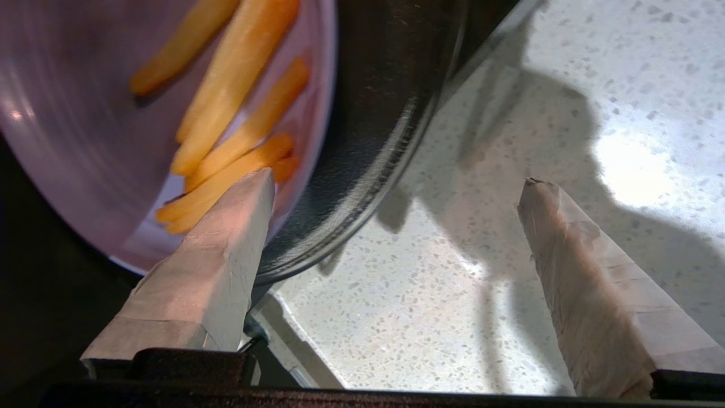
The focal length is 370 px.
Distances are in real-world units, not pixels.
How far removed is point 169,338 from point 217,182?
11.1cm

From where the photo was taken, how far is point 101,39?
0.575 ft

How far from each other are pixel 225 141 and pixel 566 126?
0.154 m

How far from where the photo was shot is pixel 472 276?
0.201 meters

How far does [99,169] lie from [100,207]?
0.021 meters

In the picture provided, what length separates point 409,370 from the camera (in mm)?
236

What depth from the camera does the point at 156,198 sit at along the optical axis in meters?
0.196

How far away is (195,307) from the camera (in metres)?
0.071

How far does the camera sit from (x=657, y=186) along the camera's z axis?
0.517 feet

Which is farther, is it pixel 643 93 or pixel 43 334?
pixel 43 334

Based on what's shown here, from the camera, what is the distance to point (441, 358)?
22.4 centimetres

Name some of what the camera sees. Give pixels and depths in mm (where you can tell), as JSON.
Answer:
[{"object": "lavender plate", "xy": [85, 130], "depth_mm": 191}, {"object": "dark glass turntable", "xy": [373, 124]}]

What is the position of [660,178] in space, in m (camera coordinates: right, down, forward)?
(0.129, -0.011, 0.156)

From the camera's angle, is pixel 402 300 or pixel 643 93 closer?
pixel 643 93

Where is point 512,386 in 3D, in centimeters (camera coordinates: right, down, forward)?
(8.7, 10.6, 21.0)

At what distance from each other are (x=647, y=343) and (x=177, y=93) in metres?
0.199

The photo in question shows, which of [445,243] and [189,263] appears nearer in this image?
[189,263]

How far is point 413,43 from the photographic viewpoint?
0.375ft
